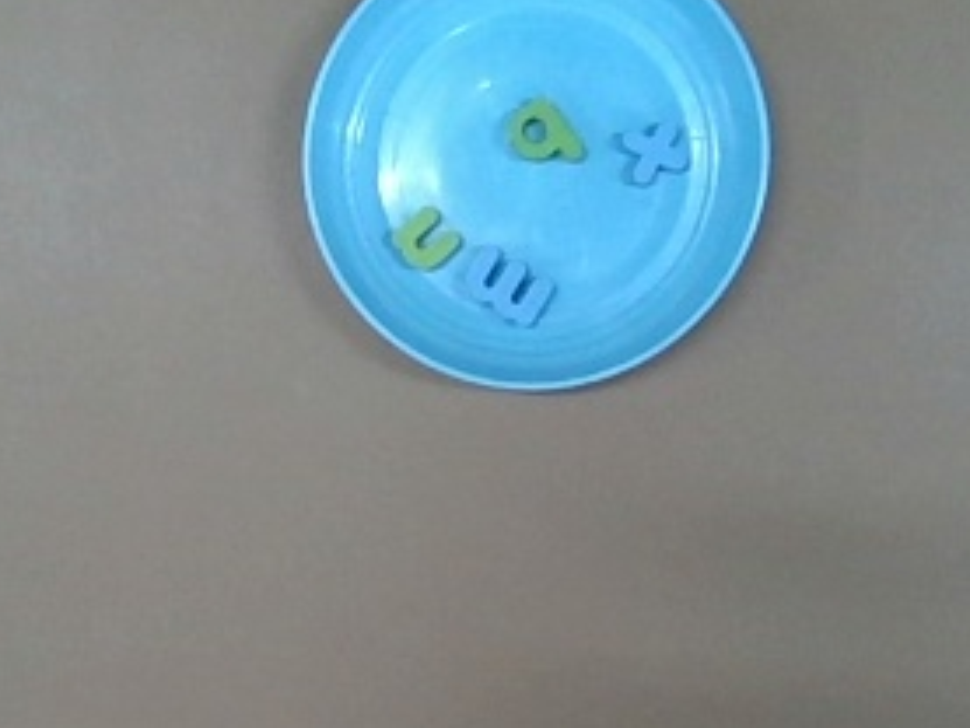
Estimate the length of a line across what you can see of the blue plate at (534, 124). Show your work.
Actual size ≈ 20.0 cm
Opposite edges: (306, 155), (768, 155)
Size in pixels = 768 - 306 = 462 px
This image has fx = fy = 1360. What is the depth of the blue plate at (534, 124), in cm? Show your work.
Distance from the camera = focal length · actual size / size in pixels = 1360 · 20.0 / 462 = 58.9 cm
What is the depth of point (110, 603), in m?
0.65
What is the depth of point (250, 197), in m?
0.62
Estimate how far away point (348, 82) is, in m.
0.59
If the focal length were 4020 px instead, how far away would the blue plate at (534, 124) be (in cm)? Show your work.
Distance from the camera = focal length · actual size / size in pixels = 4020 · 20.0 / 462 = 174.0 cm
